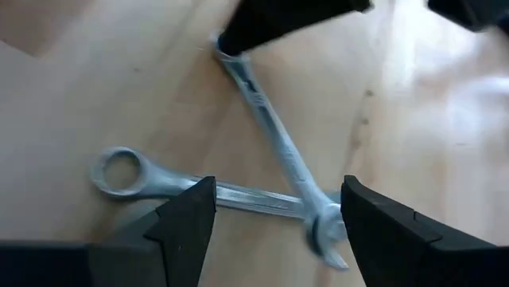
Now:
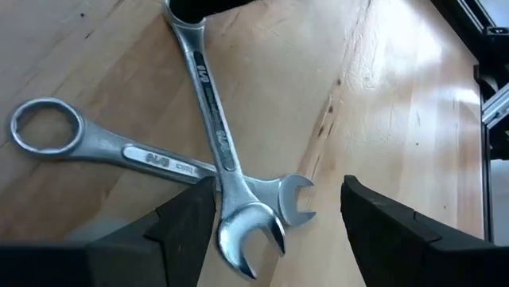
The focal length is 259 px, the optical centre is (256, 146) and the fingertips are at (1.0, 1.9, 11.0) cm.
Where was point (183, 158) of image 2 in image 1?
[233, 186]
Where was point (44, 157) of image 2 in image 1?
[119, 198]
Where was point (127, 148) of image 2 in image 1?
[187, 183]
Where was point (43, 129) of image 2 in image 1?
[117, 174]
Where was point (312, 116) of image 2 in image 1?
[346, 131]
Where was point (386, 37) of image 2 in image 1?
[413, 39]
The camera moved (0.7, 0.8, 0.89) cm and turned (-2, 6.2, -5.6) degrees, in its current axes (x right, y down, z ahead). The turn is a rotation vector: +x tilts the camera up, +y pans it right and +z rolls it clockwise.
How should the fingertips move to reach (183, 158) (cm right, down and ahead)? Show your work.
Match in image 1: (233, 186)
Lens distortion: small
Corrected for the turn = (233, 186) rotated by (2, -6.2, 5.6) degrees = (201, 174)
Shift in x = 201 - 183 = 18 px
Pixels from centre = 201 - 256 = -55 px
Depth = (focal length × move right - pixels from centre × move ahead) / shift = (259 × 0.7 - (-55) × 0.89) / 18 = (181.3 - (-48.95)) / 18 = 230.25 / 18 = 12.8 cm
Right of the camera = (x - centre x) × depth / focal length = (183 - 256) × 12.8 / 259 = -3.6 cm
Down from the camera = (y - centre y) × depth / focal length = (158 - 146) × 12.8 / 259 = 0.6 cm
Offset = (right, down, depth) - fingertips = (-3.6, 0.6, 12.8) - (1.0, 1.9, 11.0) = (-4.6, -1.3, 1.8) cm
If I closed now, would that point be between the fingertips? no
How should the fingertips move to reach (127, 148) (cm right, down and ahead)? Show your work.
Match in image 1: (187, 183)
Lens distortion: small
Corrected for the turn = (187, 183) rotated by (2, -6.2, 5.6) degrees = (153, 166)
Shift in x = 153 - 127 = 26 px
Pixels from centre = 153 - 256 = -103 px
Depth = (focal length × move right - pixels from centre × move ahead) / shift = (259 × 0.7 - (-103) × 0.89) / 26 = (181.3 - (-91.67)) / 26 = 272.97 / 26 = 10.5 cm
Right of the camera = (x - centre x) × depth / focal length = (127 - 256) × 10.5 / 259 = -5.2 cm
Down from the camera = (y - centre y) × depth / focal length = (148 - 146) × 10.5 / 259 = 0.1 cm
Offset = (right, down, depth) - fingertips = (-5.2, 0.1, 10.5) - (1.0, 1.9, 11.0) = (-6.2, -1.8, -0.5) cm
If I closed now, would that point be between the fingertips? no
